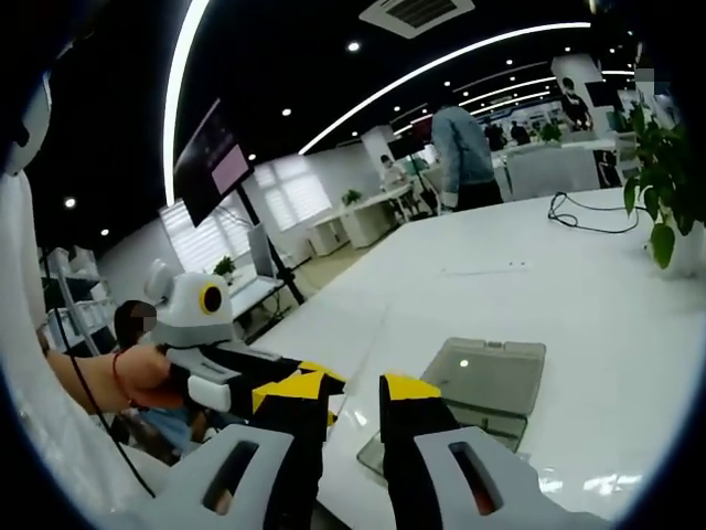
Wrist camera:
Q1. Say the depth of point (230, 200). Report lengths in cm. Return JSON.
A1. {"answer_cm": 436.9}

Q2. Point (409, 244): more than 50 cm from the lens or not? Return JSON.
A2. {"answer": true}

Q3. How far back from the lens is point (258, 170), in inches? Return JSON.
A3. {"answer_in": 189.5}

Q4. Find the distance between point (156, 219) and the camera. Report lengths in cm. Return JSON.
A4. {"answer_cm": 348.6}

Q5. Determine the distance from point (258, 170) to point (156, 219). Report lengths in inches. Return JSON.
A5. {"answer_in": 103.7}

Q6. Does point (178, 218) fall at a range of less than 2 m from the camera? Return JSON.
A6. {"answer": false}

